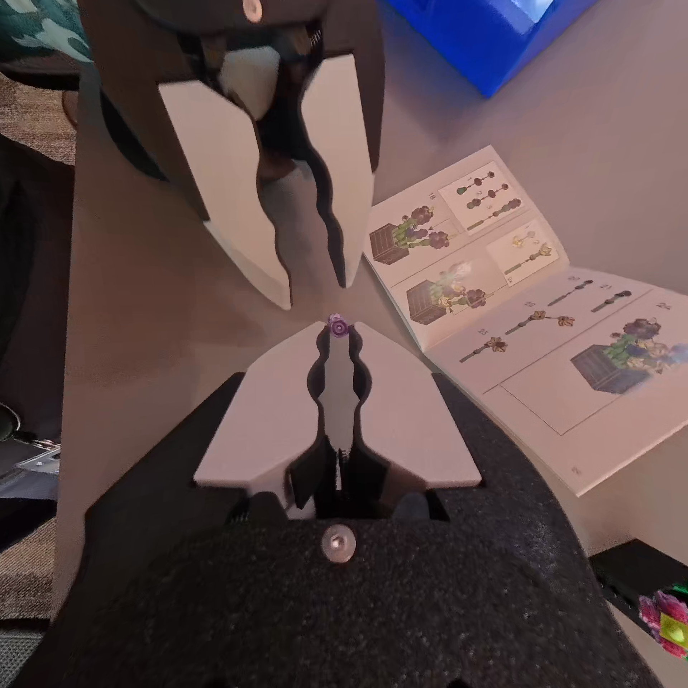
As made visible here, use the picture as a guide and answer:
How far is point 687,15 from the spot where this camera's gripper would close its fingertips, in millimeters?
371

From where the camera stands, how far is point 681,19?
0.222 metres

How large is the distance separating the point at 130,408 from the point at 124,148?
160mm

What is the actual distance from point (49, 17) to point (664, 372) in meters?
0.347

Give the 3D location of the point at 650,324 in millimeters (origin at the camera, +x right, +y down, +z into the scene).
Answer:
(153, -10, 144)

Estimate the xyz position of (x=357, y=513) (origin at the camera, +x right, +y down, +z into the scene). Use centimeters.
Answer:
(0.8, 10.3, 17.5)

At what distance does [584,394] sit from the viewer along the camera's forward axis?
131 millimetres

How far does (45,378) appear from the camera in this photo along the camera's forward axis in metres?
0.191

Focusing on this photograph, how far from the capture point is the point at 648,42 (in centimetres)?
21.9

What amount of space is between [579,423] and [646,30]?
31.6 centimetres

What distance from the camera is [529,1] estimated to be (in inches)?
8.41

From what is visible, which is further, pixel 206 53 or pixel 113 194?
pixel 113 194

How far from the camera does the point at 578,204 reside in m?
0.204

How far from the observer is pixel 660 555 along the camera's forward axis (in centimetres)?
16.8

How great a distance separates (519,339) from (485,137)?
0.149 meters

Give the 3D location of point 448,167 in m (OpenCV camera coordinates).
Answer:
(0.072, -0.123, 0.200)

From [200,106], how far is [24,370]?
0.202 m

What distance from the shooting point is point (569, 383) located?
0.137 meters

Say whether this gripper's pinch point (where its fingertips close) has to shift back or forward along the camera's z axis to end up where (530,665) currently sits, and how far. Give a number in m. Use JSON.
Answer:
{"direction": "back", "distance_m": 0.107}

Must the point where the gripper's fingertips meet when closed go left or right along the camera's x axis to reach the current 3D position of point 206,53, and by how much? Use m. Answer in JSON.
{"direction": "left", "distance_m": 0.042}

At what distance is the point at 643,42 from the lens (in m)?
0.219

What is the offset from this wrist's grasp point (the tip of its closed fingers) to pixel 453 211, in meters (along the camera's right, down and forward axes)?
(0.076, -0.082, 0.051)

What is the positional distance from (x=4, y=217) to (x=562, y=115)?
376 mm

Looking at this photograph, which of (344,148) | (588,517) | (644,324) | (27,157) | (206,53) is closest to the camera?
(206,53)

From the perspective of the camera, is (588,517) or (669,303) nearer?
(669,303)

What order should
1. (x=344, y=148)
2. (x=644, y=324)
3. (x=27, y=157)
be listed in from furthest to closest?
(x=27, y=157) > (x=644, y=324) > (x=344, y=148)

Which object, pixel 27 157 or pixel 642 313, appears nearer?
pixel 642 313
